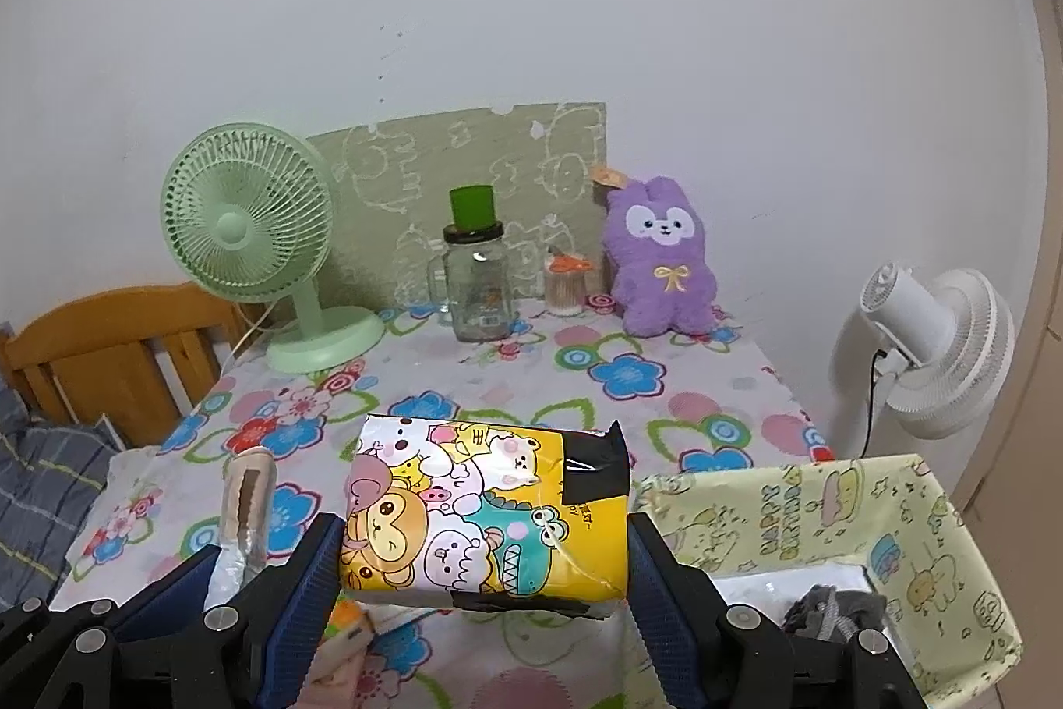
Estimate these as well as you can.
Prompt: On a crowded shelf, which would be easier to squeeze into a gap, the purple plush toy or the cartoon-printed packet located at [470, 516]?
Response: the cartoon-printed packet

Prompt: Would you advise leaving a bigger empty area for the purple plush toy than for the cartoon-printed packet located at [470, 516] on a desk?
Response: yes

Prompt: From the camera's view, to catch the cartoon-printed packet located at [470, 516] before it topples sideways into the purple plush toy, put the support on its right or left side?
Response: right

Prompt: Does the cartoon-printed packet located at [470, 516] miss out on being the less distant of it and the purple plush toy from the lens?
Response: no

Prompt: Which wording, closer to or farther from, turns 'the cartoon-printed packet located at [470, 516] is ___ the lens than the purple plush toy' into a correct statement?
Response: closer to

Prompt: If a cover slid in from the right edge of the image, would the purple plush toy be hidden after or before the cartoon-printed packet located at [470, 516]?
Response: before

